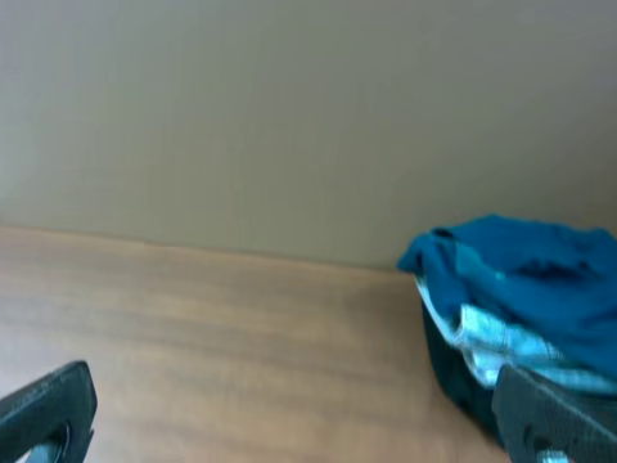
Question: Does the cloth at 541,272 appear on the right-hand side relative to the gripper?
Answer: yes

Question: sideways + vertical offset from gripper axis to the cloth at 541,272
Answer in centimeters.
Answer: right by 23.5 centimeters, down by 13.9 centimeters

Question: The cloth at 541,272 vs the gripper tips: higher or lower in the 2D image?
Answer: higher

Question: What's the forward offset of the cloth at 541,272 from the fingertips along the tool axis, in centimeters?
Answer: 28.9 centimeters

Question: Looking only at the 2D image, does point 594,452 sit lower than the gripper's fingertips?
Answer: yes

